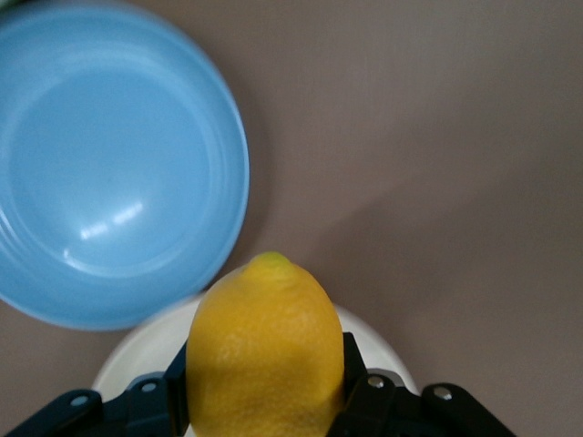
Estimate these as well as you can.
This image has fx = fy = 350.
The estimated depth of the lemon at (263, 351) from the camera is 11.4 centimetres.
The estimated depth of the point at (62, 341) from the camera is 24.2 centimetres.
Looking at the point at (174, 94) and the point at (328, 421), the camera sits closer to the point at (328, 421).
By my estimate, the blue plate at (109, 164) is 22.3 centimetres from the camera.
The vector from the point at (174, 94) to the point at (328, 421) has a length of 19.9 centimetres.
